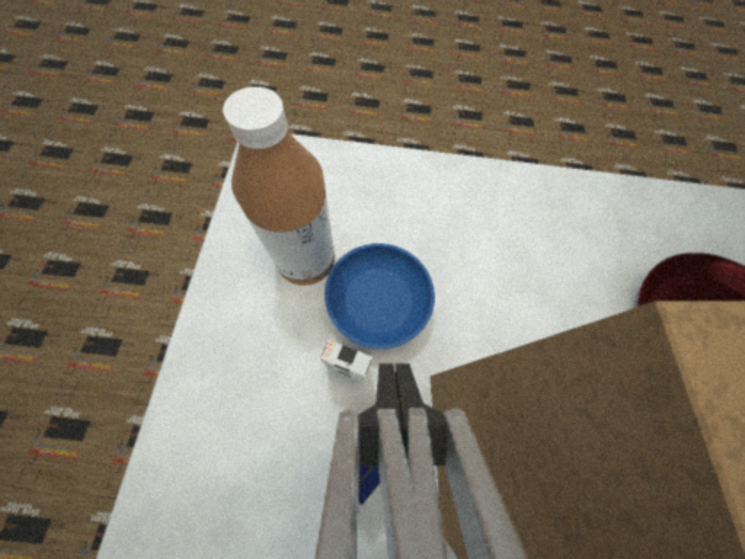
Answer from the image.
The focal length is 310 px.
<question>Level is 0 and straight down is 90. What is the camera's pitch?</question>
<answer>69°</answer>
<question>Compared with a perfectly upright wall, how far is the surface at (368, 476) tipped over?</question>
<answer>90°</answer>
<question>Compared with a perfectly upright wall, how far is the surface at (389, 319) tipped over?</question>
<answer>90°</answer>
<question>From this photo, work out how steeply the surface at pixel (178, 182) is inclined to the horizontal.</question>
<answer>0°</answer>
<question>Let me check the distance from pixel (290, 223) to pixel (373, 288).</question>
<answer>13.0 cm</answer>
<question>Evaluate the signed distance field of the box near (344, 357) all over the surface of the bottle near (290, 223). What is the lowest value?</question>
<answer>7.2 cm</answer>
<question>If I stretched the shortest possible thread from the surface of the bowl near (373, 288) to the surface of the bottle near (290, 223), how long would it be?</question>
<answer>0.7 cm</answer>
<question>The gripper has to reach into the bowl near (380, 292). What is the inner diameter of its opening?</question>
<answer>9.7 cm</answer>
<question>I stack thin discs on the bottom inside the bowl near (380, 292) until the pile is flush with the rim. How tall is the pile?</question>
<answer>2.2 cm</answer>
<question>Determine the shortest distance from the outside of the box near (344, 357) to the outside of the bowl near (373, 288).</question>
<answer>1.1 cm</answer>
